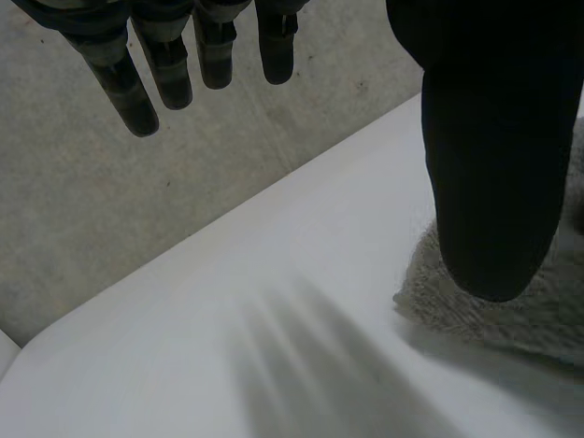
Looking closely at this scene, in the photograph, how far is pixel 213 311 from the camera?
391mm

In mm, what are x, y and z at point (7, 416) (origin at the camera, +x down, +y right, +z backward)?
(225, -323, -410)

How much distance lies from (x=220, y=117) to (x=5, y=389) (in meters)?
0.51

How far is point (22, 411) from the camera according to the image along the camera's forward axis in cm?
40.3

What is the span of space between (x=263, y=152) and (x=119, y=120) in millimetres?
252

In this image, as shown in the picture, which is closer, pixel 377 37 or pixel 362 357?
pixel 362 357

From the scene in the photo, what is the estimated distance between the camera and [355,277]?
0.32 meters

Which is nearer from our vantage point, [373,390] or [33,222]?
[373,390]

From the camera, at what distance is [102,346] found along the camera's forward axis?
1.467ft

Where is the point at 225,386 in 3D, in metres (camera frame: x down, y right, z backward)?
(0.129, -0.051, -0.280)

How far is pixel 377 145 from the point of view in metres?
0.61

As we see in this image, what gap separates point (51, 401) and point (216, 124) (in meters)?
0.47

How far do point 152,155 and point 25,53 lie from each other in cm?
22.4

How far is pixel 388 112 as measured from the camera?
76.2cm

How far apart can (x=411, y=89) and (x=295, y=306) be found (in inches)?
24.42

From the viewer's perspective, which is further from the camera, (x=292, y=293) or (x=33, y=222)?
(x=33, y=222)

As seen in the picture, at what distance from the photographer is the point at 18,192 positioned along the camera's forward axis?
0.57 meters

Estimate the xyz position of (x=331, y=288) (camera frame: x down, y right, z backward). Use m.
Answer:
(0.062, 0.035, -0.327)

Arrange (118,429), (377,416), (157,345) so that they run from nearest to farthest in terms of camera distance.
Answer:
1. (377,416)
2. (118,429)
3. (157,345)

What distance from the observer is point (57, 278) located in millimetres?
618

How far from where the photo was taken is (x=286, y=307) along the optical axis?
332 mm

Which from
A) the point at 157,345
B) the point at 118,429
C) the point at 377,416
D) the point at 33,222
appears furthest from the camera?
the point at 33,222

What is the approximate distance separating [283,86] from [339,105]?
120 millimetres
